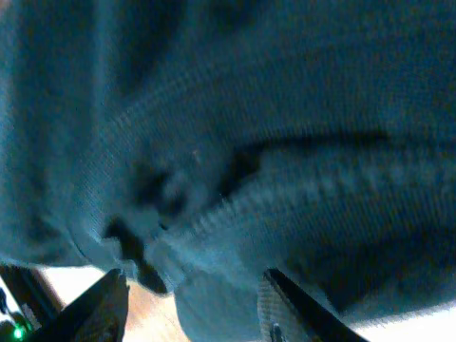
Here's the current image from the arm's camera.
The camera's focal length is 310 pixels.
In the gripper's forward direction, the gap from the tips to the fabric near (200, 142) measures 0.012 meters.
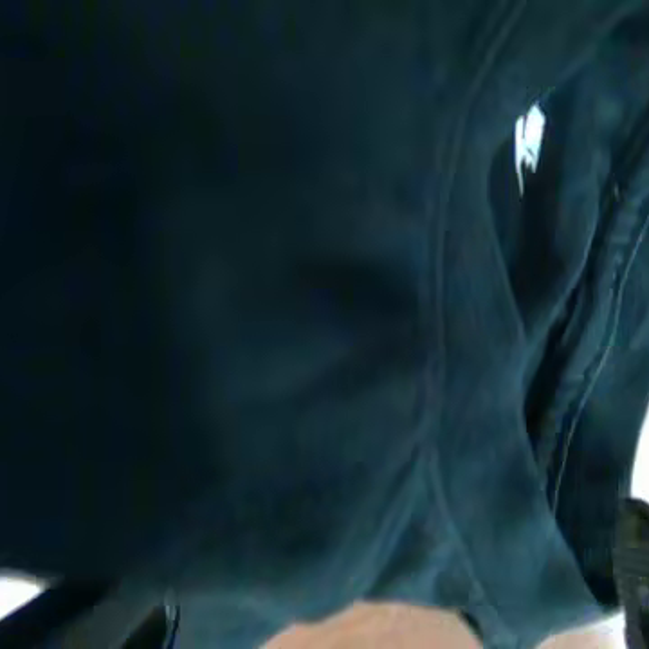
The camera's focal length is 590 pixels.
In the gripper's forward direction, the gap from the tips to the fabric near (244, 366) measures 0.033 meters.
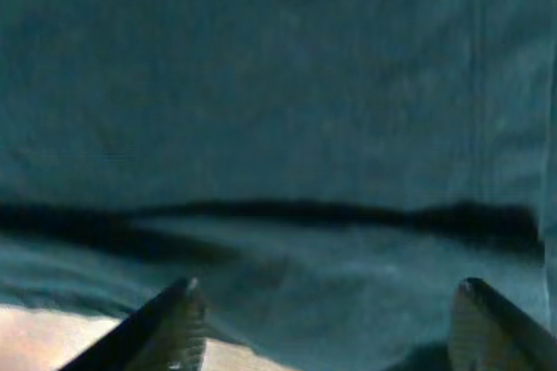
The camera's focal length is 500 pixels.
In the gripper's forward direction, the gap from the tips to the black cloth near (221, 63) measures 0.111 meters.
